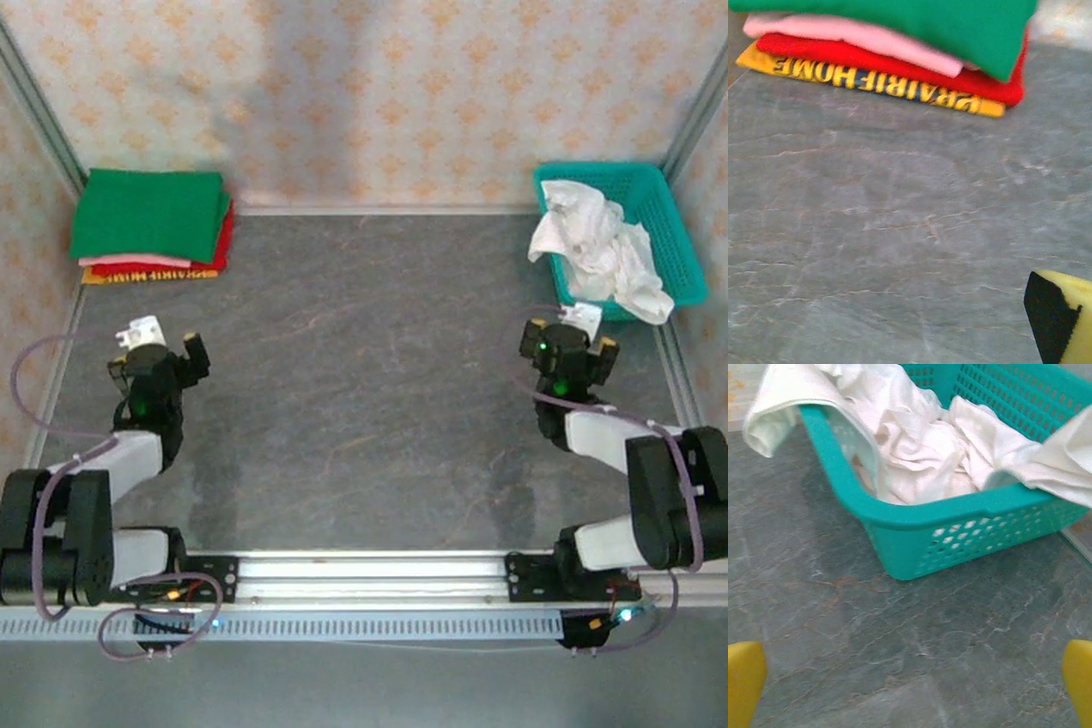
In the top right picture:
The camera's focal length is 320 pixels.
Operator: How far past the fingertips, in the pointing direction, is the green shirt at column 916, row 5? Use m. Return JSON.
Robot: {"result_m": 0.240}
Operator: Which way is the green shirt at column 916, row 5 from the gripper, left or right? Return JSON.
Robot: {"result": "right"}
